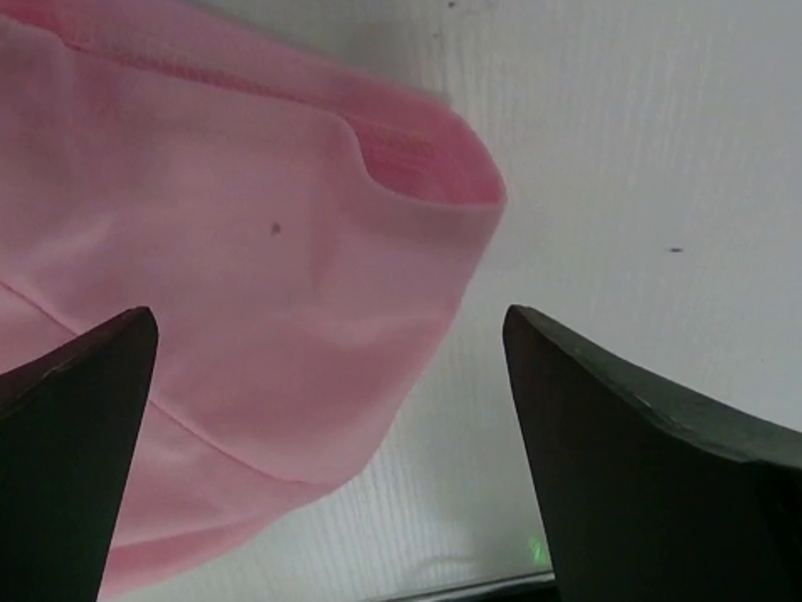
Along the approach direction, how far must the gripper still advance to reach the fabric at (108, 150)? 4.2 cm
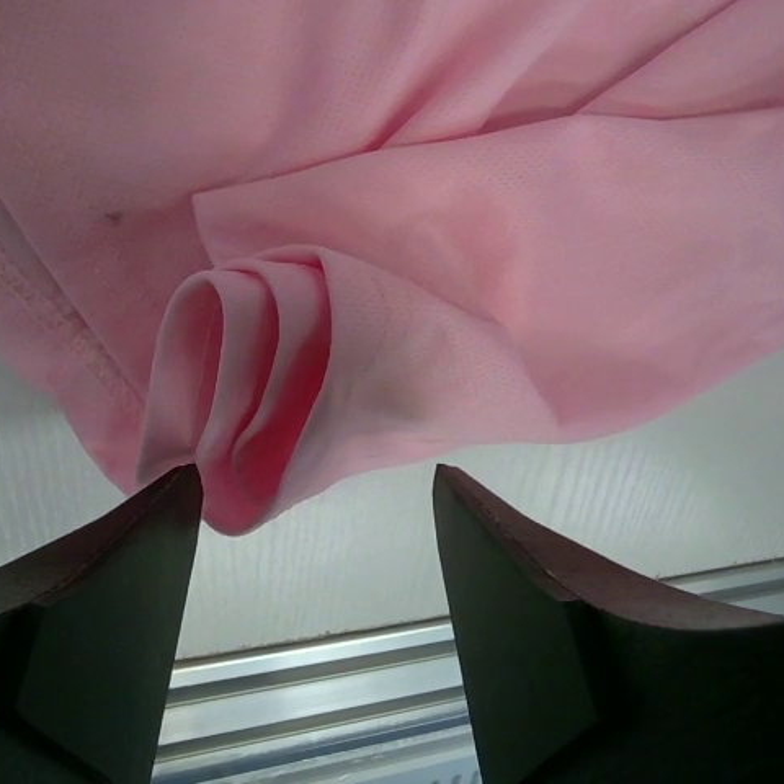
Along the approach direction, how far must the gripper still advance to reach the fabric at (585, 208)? 6.8 cm
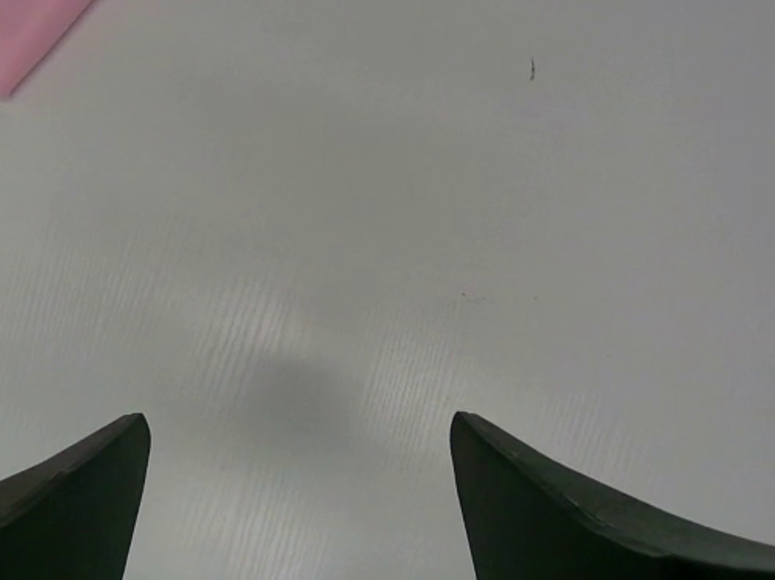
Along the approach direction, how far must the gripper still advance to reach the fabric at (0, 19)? 32.1 cm
